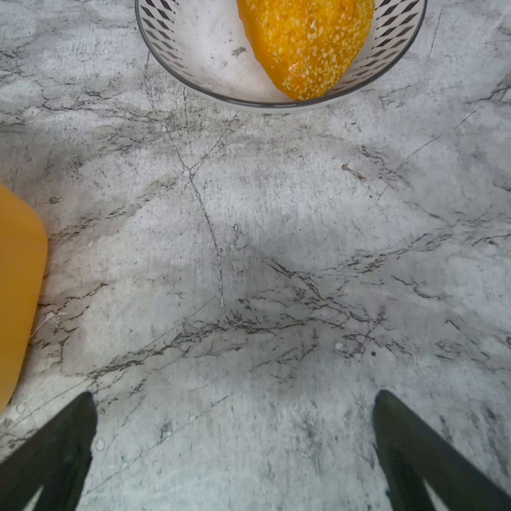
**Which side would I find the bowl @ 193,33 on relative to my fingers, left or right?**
My answer: left.

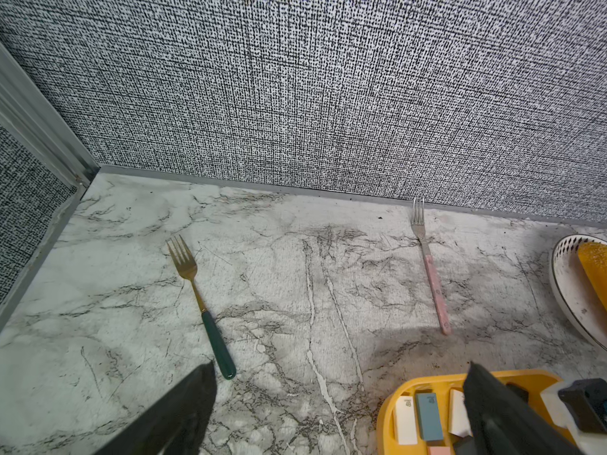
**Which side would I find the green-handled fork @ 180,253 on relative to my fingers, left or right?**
My answer: left.

